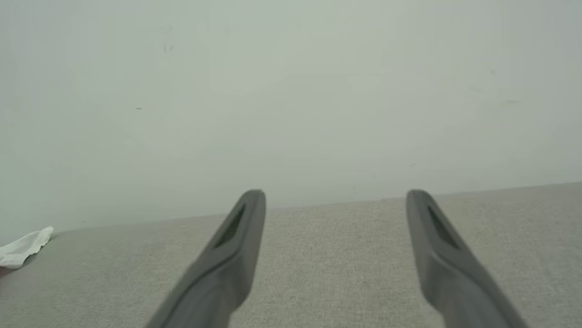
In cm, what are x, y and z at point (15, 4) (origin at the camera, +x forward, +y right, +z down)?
(69.9, -50.0, -29.0)

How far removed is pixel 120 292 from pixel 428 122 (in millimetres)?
492

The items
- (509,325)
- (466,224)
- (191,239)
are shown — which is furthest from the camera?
(191,239)

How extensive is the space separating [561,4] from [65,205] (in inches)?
40.68

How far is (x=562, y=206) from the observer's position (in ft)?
1.164

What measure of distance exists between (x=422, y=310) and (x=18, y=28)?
84.2 centimetres

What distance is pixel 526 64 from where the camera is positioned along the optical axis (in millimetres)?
496

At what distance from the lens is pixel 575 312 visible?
230mm

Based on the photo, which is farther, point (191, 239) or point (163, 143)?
point (163, 143)

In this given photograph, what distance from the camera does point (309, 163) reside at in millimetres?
656

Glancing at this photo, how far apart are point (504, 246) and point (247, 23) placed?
49.3cm

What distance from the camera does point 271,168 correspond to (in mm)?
681

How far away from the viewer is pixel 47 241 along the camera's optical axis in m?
0.639

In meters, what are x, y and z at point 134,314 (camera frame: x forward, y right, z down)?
(0.359, -0.152, 0.148)

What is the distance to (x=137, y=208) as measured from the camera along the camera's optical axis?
2.653 ft

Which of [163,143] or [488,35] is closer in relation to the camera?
[488,35]

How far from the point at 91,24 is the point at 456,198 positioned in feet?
2.210

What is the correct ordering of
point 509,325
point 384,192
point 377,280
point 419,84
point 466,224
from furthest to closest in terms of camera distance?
point 384,192 > point 419,84 > point 466,224 > point 377,280 > point 509,325

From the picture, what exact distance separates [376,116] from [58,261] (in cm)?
52.6

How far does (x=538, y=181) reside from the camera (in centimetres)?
55.0

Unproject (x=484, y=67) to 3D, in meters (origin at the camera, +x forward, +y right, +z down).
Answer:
(0.516, 0.294, -0.148)

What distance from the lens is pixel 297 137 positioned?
2.108 ft
